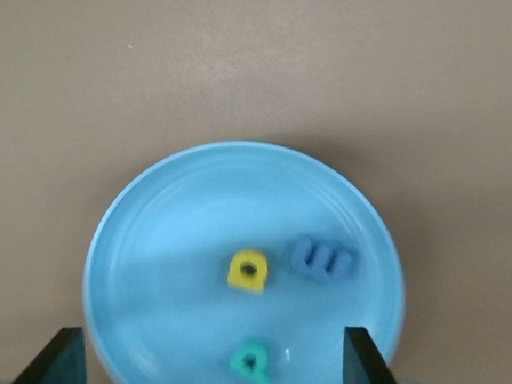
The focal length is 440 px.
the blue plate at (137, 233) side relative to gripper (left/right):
Left
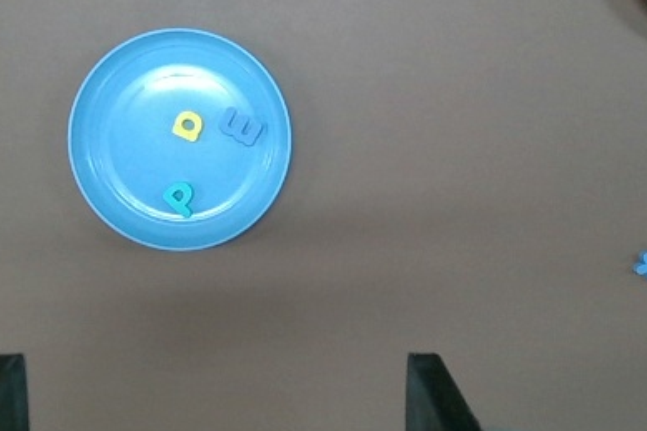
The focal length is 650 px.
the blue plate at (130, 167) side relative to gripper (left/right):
Left
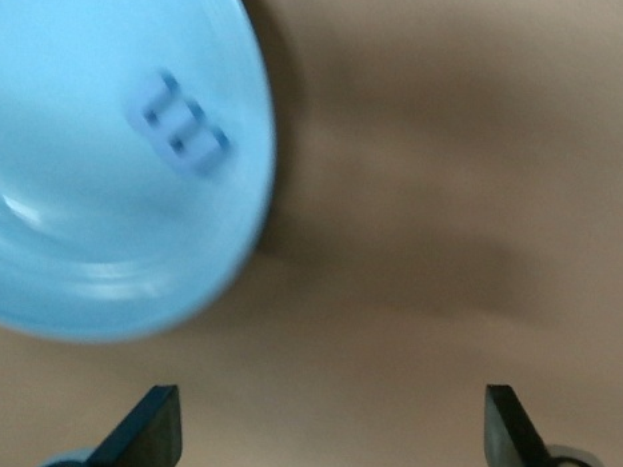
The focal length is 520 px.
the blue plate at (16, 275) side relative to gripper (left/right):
Left
